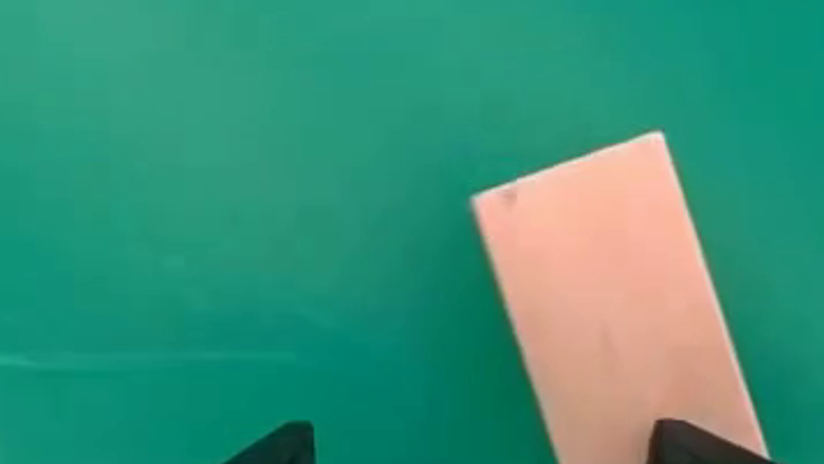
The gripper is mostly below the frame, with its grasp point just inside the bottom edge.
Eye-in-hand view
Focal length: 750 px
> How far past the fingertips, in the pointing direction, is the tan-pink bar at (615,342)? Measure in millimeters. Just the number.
17
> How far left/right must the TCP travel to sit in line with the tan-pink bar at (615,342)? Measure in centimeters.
2.3 right
